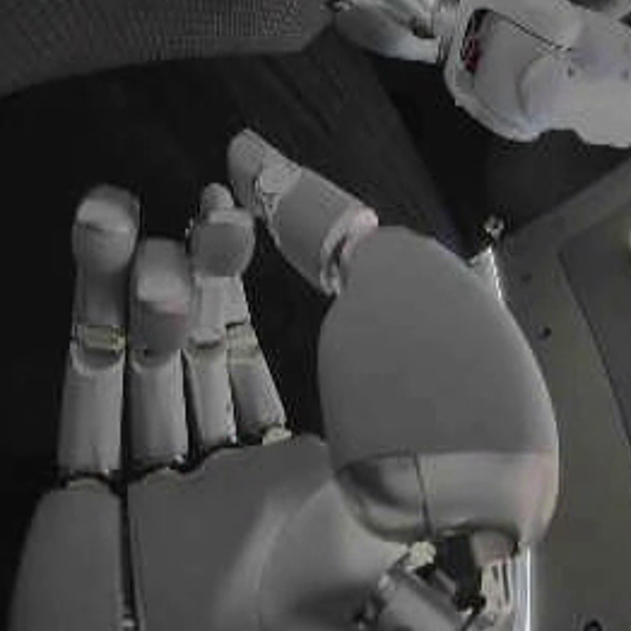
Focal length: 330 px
nearer to lens (the spot at (x=222, y=37) / the spot at (x=85, y=3)) ... the spot at (x=85, y=3)
the spot at (x=545, y=251) to the spot at (x=222, y=37) dist ... 299.4 cm
the spot at (x=545, y=251) depth ... 242.7 cm
